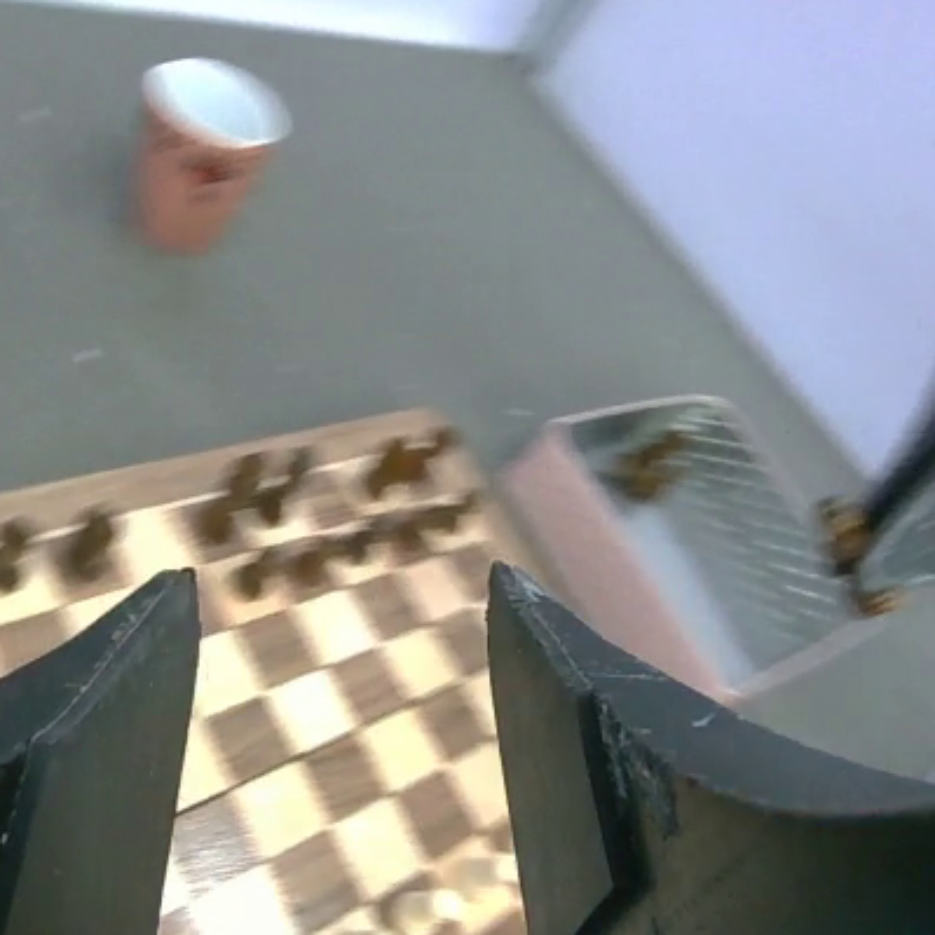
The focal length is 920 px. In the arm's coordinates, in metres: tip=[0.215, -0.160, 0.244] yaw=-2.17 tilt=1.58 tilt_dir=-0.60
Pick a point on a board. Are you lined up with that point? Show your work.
Board: at (338, 781)
Where the gripper would land if it went straight down: (60, 928)
Offset right in the image ≈ 0.092 m
Offset up in the image ≈ 0.058 m
Image right, in the arm's axes = (cos(yaw), sin(yaw)) = (cos(-2.17), sin(-2.17)) = (-0.564, -0.826)
Image up, in the arm's axes = (-sin(yaw), cos(yaw)) = (0.826, -0.564)
Move = offset right · image right + offset up · image up = 0.092 · (-0.564, -0.826) + 0.058 · (0.826, -0.564) = (-0.004, -0.109) m
Goal = tip + move = (0.215, -0.160) + (-0.004, -0.109) = (0.211, -0.269) m
Distance to move = √((-0.004)² + (-0.109)²) = 0.109 m
Lined up (within 0.02 m)? 0.109 ≥ 0.02, so no
